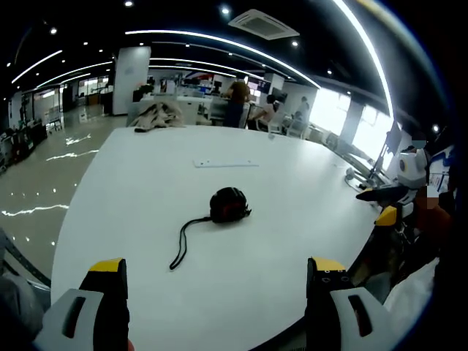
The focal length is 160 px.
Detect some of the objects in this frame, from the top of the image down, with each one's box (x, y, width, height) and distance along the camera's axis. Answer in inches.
beige jacket: [129, 102, 55, 30]; 37.6 in
white ruler: [194, 159, 66, 9]; 24.2 in
black tape measure: [170, 187, 82, 83]; 13.7 in

